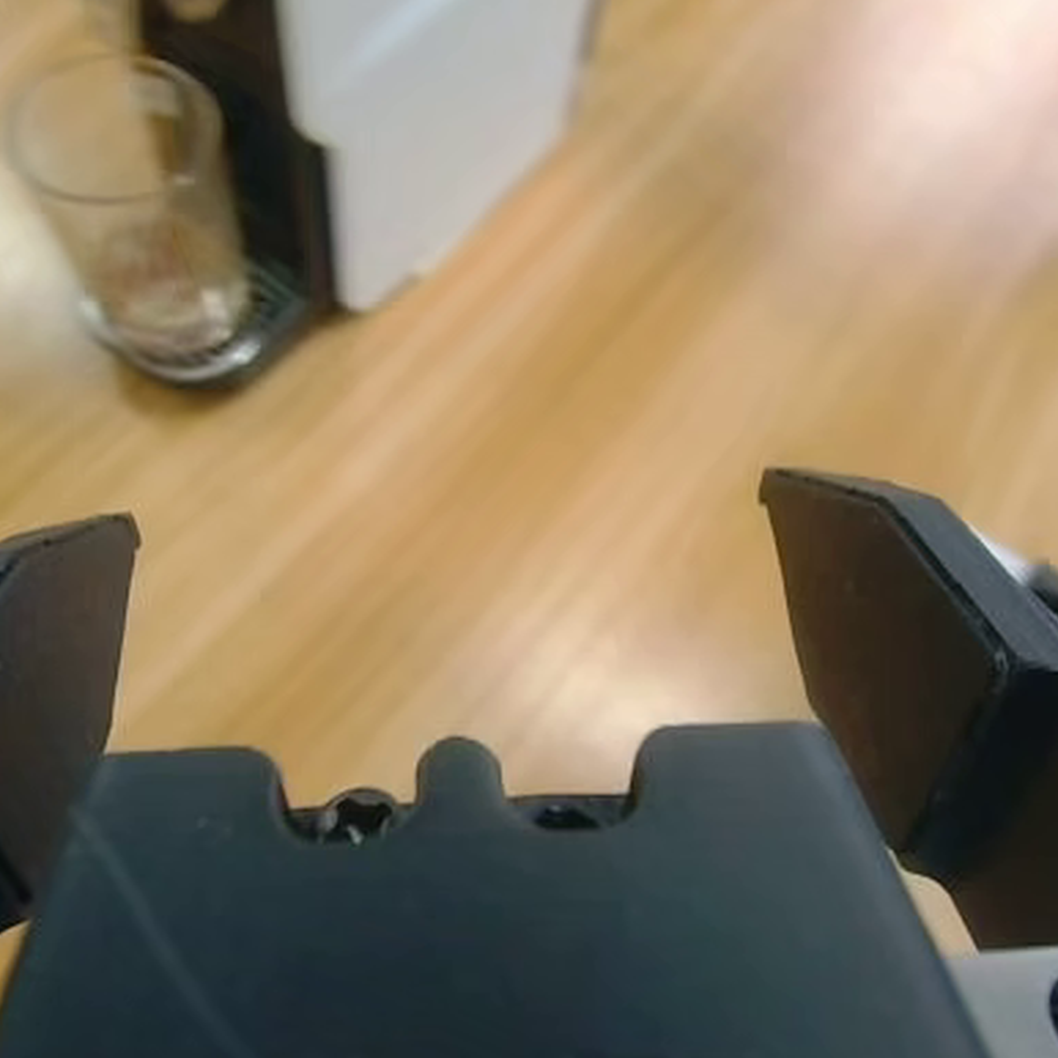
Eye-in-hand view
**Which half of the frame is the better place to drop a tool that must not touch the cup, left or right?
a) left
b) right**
b)

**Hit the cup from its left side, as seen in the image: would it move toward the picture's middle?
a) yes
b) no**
a)

